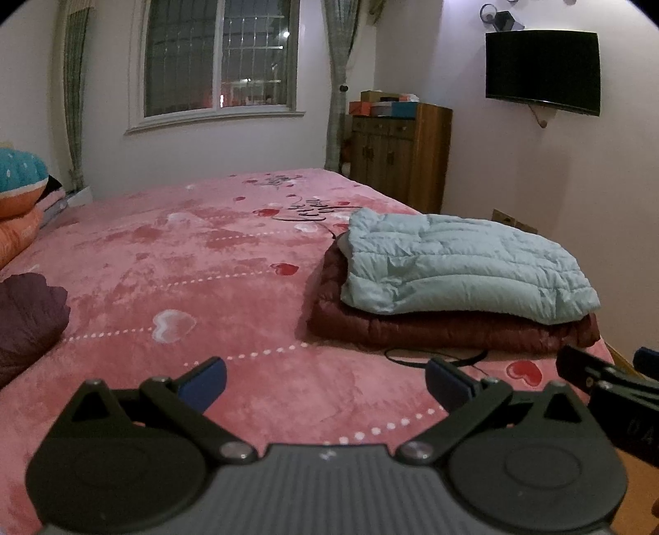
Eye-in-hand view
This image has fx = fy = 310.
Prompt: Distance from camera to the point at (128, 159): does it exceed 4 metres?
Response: No.

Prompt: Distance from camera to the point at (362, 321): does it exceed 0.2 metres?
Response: Yes.

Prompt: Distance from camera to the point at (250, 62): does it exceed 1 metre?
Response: Yes.

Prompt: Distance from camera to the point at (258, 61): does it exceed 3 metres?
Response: No.

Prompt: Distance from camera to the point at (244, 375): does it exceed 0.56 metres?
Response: No.

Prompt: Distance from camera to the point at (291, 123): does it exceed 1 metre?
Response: Yes.

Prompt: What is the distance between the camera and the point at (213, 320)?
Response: About 0.46 metres.

